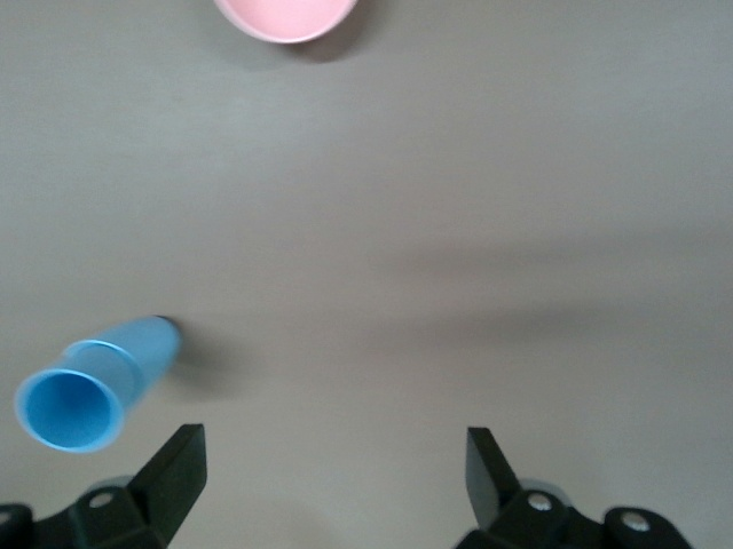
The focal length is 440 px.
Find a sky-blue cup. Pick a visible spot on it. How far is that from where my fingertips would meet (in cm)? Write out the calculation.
Where the fingertips would meet: pixel (340, 437), depth ~ 16.4 cm
Sky-blue cup: pixel (75, 405), depth ~ 39.7 cm
Forward = object depth - fingertip depth = 39.7 - 16.4 = 23.3 cm
Right of the fingertips ~ -25.6 cm
Down from the fingertips ~ 5.7 cm
Total distance = sqrt(forward**2 + right**2 + down**2) = sqrt(23.3**2 + (-25.6)**2 + 5.7**2) = 35.1 cm
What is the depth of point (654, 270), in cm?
47.4
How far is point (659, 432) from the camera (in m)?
0.522
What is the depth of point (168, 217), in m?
0.481
